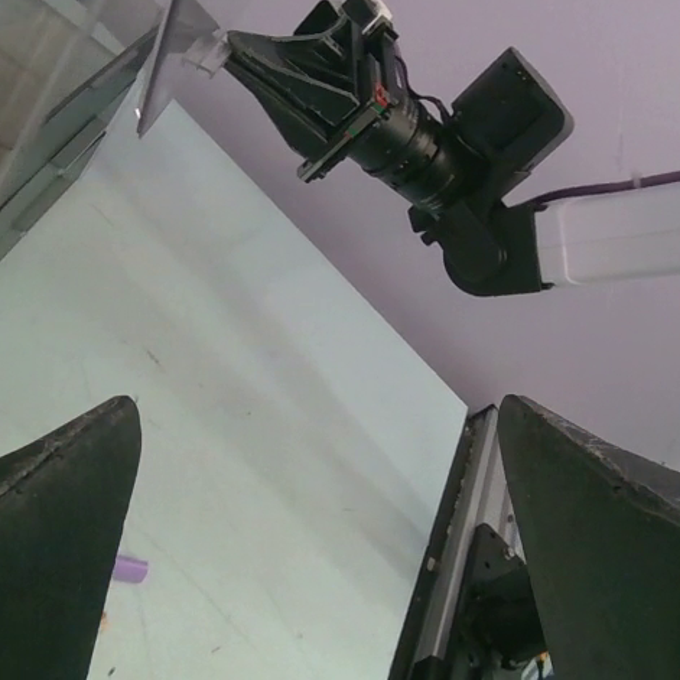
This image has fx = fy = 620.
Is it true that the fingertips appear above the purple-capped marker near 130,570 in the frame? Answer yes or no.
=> Yes.
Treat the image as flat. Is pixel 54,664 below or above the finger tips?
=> Below.
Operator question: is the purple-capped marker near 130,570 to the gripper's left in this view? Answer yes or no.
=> Yes.
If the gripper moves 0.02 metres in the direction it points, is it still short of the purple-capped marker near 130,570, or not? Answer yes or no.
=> Yes.
